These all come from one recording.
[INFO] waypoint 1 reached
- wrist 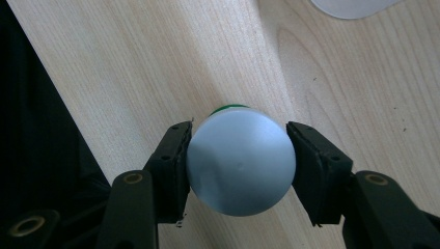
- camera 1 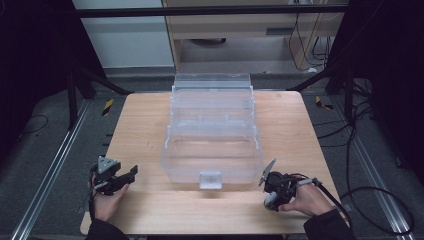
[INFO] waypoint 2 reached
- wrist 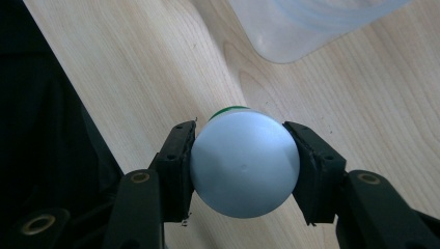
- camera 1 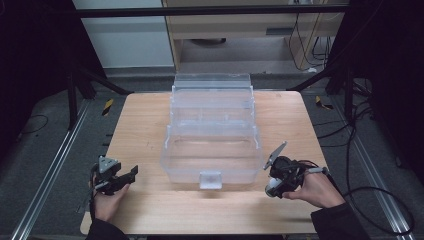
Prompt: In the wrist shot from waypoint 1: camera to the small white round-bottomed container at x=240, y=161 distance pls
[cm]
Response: 7.8 cm

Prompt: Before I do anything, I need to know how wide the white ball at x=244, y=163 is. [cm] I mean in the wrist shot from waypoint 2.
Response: 3.9 cm

